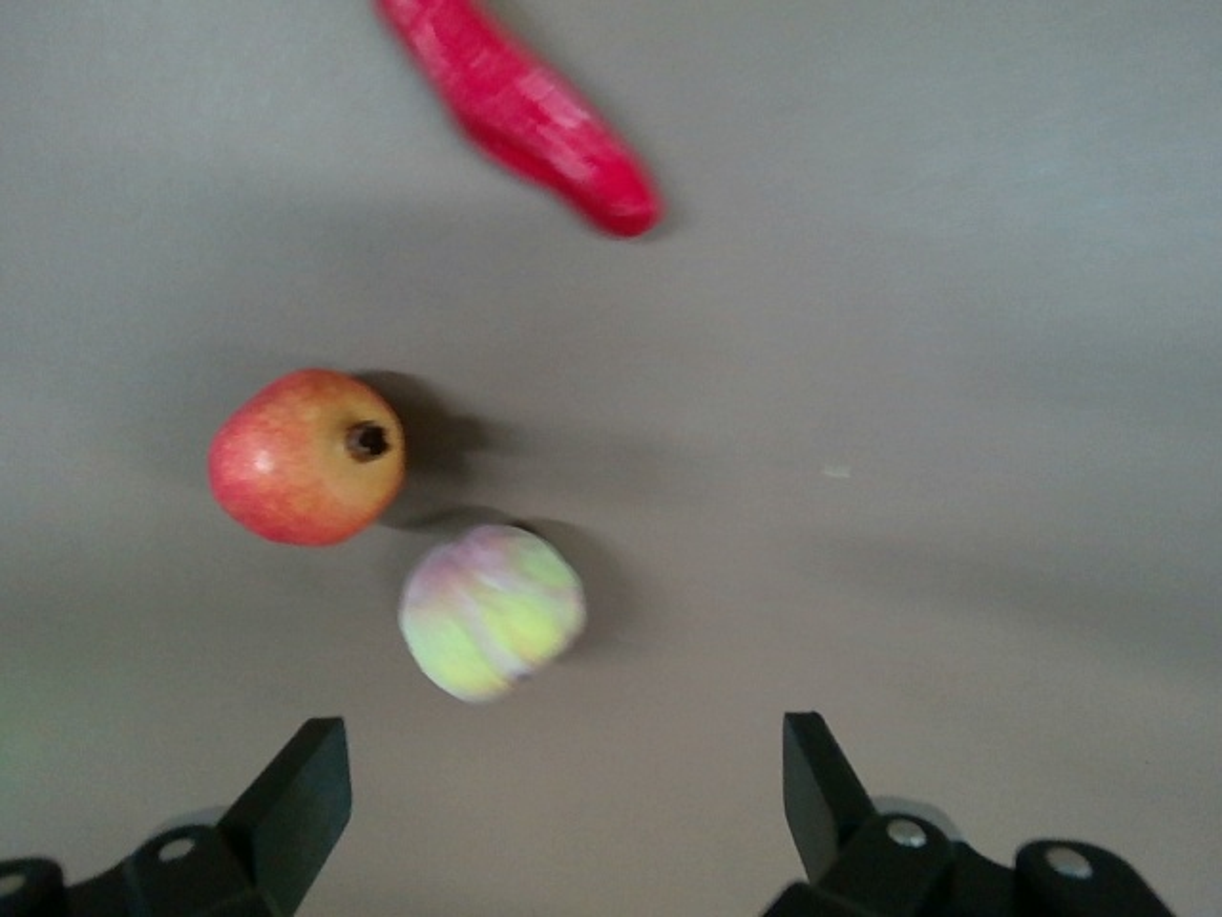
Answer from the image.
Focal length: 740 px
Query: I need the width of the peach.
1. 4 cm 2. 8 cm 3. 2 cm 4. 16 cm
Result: 2
